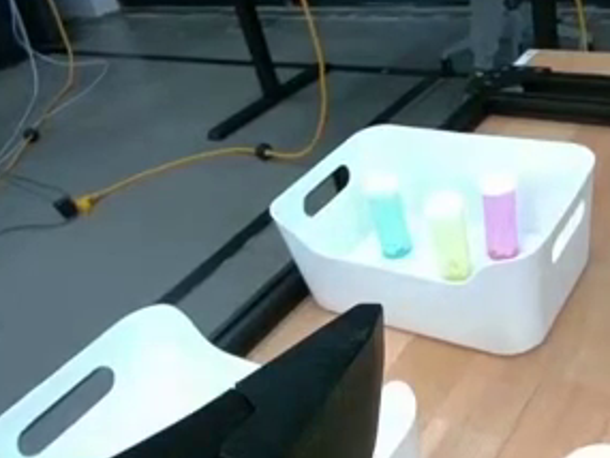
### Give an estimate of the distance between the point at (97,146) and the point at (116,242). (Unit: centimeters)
The distance is about 100 cm.

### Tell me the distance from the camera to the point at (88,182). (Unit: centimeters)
It's about 309 cm away.

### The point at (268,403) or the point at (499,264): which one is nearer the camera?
Closer: the point at (268,403)

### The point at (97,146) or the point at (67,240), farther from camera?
The point at (97,146), I'd say.

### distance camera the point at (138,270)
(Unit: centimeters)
Around 237 cm.

